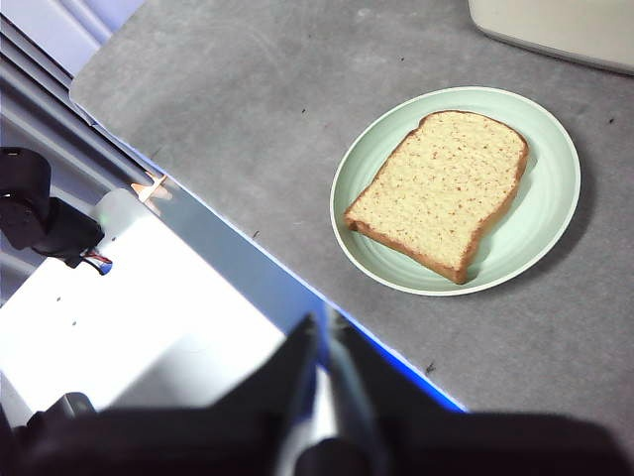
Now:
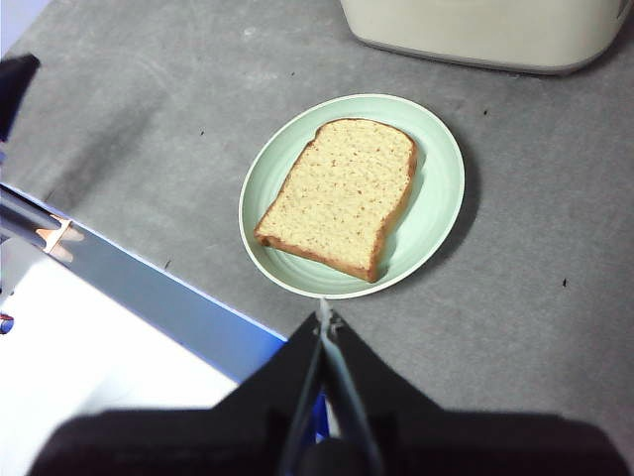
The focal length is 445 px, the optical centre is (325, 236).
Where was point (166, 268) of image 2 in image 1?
[254, 237]
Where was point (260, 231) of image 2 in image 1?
[349, 215]
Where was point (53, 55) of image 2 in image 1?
[173, 20]
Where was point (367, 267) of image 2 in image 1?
[456, 267]
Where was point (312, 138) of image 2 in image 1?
[415, 127]
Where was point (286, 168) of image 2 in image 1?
[384, 154]
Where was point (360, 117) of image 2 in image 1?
[469, 110]
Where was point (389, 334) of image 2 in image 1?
[470, 340]
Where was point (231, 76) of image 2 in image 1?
[339, 57]
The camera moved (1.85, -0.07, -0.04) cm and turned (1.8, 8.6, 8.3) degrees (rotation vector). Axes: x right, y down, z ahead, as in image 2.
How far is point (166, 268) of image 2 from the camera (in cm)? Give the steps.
Match in image 1: (254, 237)
Lens distortion: small
Without the rotation = (254, 237) rotated by (-1.8, -8.6, -8.3) degrees = (185, 267)
Shift in x = 185 − 166 = 19 px
Pixels from centre = 185 − 325 = -140 px
Depth = (focal length × move right − pixels from centre × move ahead) / shift = (445 × 1.85 − (-140) × (-0.04)) / 19 = (823.25 − 5.6) / 19 = 817.65 / 19 = 43.0 cm
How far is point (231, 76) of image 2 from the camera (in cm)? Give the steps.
Match in image 1: (339, 57)
Lens distortion: small
Without the rotation = (339, 57) rotated by (-1.8, -8.6, -8.3) degrees = (247, 76)
Shift in x = 247 − 231 = 16 px
Pixels from centre = 247 − 325 = -78 px
Depth = (focal length × move right − pixels from centre × move ahead) / shift = (445 × 1.85 − (-78) × (-0.04)) / 16 = (823.25 − 3.12) / 16 = 820.13 / 16 = 51.3 cm
